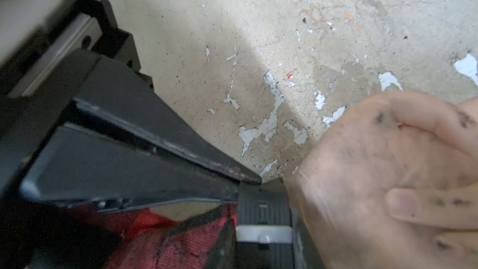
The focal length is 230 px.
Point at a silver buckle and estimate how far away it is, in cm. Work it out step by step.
Pixel: (263, 232)
Edge pixels: (236, 234), (292, 234)
Apparent size = 292 - 236 = 56 px
True size ≈ 2.1 cm
Depth = focal length * true size / apparent size = 230 * 2.1 / 56 = 8.6 cm
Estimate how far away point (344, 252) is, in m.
0.097
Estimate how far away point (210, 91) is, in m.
0.213
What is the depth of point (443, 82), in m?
0.203
